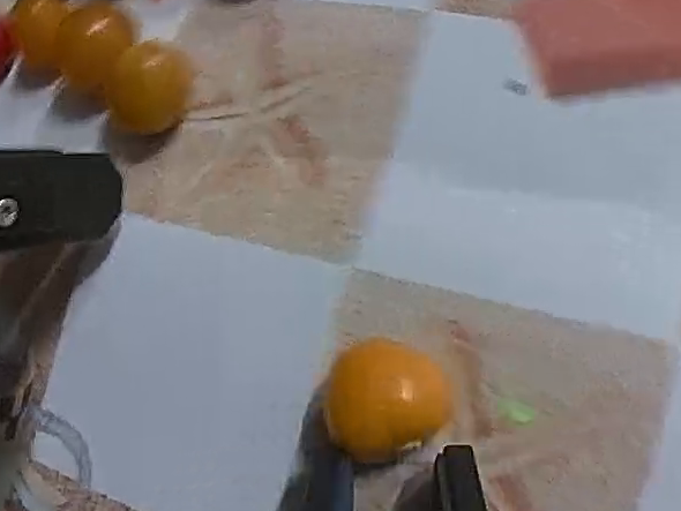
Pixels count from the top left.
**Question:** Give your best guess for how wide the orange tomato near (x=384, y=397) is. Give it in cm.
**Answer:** 2.4 cm

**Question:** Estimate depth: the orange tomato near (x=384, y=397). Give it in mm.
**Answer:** 125 mm

